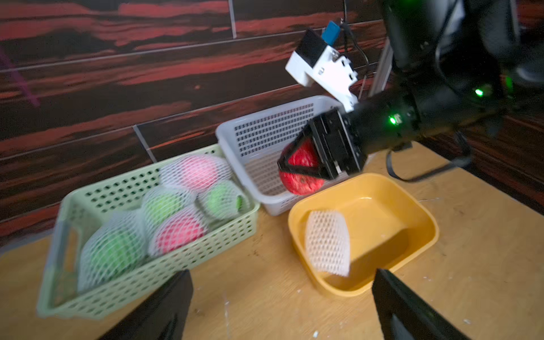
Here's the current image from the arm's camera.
- To move the yellow tray at <391, 227> toward the frame edge it is already nearest, should the wrist yaw right or left?
a: right b: left
- b
- Measuring sideways from the green basket at <87, 206>, which edge of the frame, left or right, could a ruler reach in the shortest distance?
a: right b: left
- b
